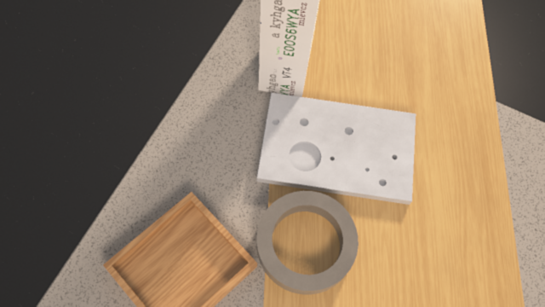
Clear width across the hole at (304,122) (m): 0.011 m
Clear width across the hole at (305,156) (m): 0.038 m
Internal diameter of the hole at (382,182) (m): 0.009 m
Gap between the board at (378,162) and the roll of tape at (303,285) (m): 0.010 m
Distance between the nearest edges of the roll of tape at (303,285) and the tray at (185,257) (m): 0.004 m
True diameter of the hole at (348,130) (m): 0.011 m
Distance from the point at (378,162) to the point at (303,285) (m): 0.170 m
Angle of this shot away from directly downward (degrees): 24 deg
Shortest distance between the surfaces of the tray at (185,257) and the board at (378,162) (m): 0.066 m
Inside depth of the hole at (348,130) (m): 0.004 m
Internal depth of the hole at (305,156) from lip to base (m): 0.005 m
